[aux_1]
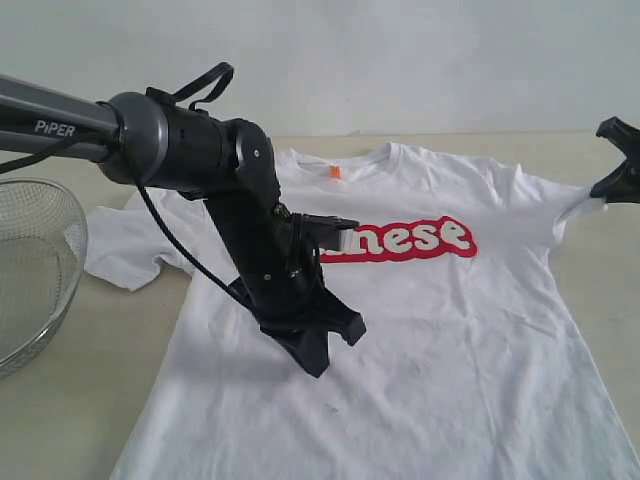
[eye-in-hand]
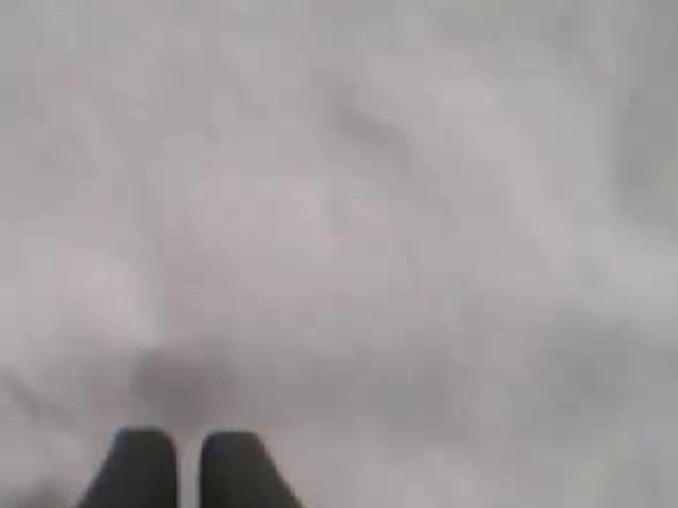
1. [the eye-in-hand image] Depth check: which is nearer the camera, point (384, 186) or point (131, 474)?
point (131, 474)
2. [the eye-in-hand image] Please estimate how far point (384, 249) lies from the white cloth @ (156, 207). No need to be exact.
30 millimeters
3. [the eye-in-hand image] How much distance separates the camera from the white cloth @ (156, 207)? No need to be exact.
122 millimeters
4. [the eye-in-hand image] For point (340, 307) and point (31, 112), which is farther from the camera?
point (340, 307)
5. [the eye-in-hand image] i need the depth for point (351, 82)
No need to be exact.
130 millimeters
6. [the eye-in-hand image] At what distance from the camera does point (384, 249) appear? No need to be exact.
138 millimeters
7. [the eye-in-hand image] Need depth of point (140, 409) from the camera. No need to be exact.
128 millimeters
